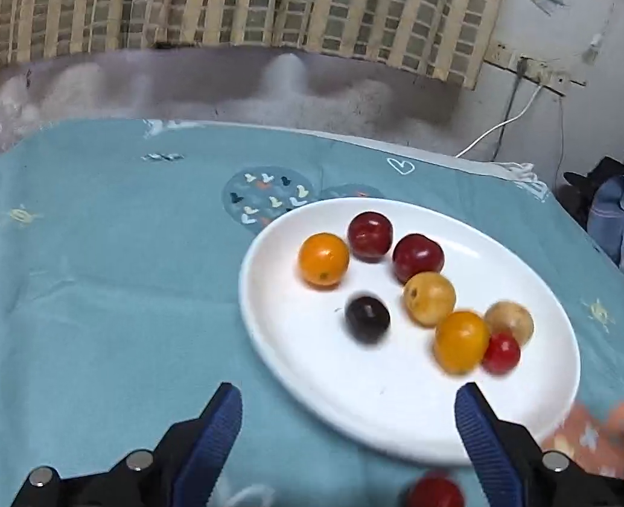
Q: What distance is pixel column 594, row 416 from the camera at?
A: ~202 millimeters
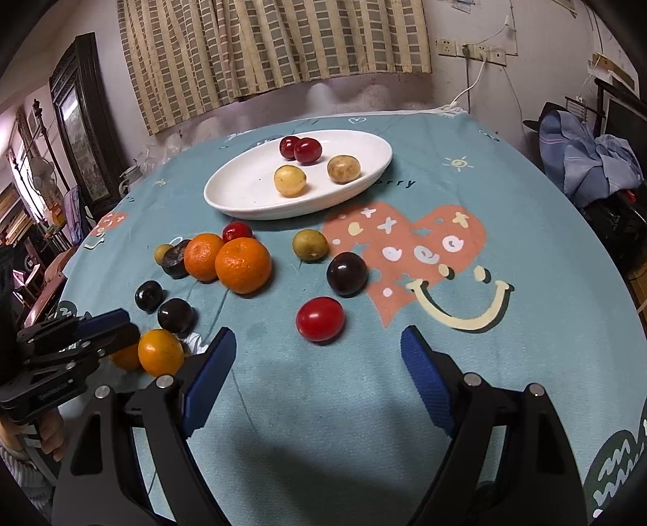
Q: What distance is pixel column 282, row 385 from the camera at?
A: ~136 millimeters
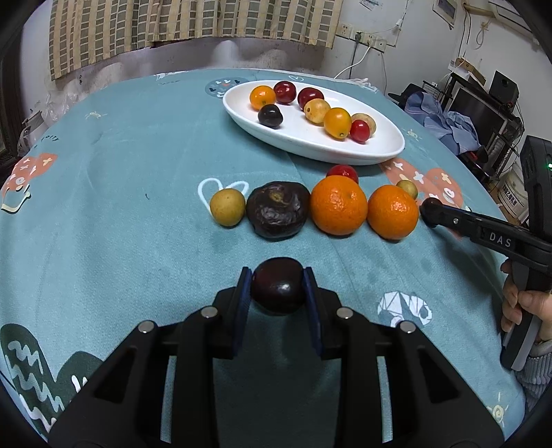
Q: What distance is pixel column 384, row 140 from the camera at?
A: ~265 millimeters
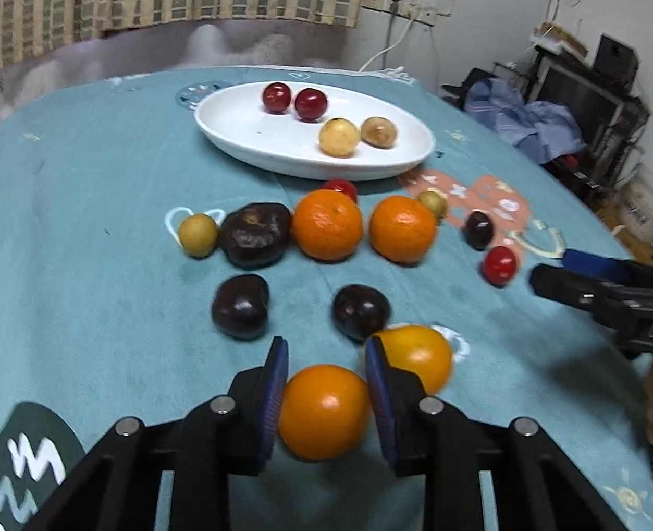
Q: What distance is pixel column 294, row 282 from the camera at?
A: ~183 millimeters
